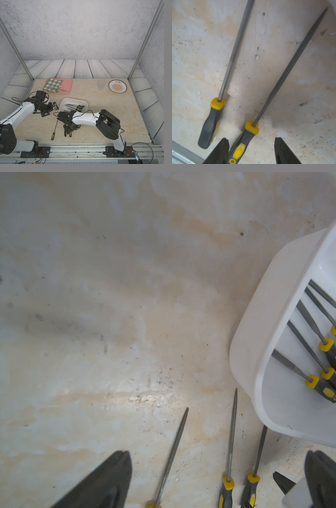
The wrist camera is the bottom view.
depth from camera for the spot at pixel (x=323, y=348)
Answer:
0.19 m
depth from camera for the spot at pixel (x=257, y=372)
Answer:
0.11 m
depth from camera for the spot at pixel (x=126, y=466)
Answer:
0.10 m
depth from camera for the spot at pixel (x=48, y=415)
Answer:
0.16 m
depth from camera for the spot at pixel (x=330, y=372)
Answer:
0.20 m
